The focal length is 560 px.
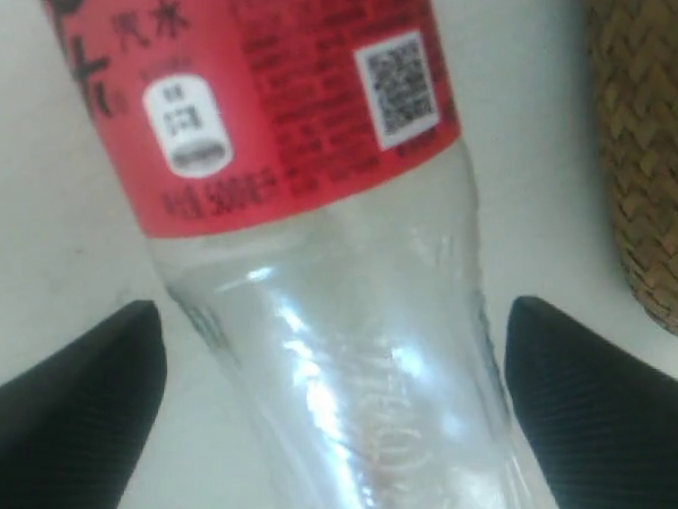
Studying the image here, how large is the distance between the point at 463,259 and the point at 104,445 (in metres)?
0.101

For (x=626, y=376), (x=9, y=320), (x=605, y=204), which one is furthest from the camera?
(x=605, y=204)

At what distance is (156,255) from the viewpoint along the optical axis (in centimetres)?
13.2

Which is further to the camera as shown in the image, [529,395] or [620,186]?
[620,186]

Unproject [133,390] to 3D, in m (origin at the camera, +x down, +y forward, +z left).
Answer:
(0.025, 0.105, 0.038)

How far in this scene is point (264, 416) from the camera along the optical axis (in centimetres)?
14.7

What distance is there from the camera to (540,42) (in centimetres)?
15.6

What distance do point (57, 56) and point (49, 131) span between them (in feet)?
0.053

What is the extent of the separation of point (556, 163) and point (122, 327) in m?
0.127

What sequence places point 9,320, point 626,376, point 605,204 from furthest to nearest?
point 605,204 → point 9,320 → point 626,376

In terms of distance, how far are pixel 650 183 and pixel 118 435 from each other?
0.434ft

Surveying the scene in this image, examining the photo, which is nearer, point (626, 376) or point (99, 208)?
point (626, 376)

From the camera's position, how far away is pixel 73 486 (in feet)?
0.284

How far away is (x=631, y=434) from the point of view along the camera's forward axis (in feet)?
0.270

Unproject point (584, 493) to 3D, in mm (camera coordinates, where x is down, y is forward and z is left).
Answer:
(39, 94, -40)

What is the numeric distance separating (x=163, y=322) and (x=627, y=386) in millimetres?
100

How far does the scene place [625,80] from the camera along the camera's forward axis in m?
0.137

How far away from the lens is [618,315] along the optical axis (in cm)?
18.4

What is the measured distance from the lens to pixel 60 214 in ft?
0.412

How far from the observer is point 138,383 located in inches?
4.22

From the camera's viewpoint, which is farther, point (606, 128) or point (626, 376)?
point (606, 128)

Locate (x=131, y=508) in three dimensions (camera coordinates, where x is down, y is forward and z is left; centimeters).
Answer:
(6.3, 14.4, 5.2)

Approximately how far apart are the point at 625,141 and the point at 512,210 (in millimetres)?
34
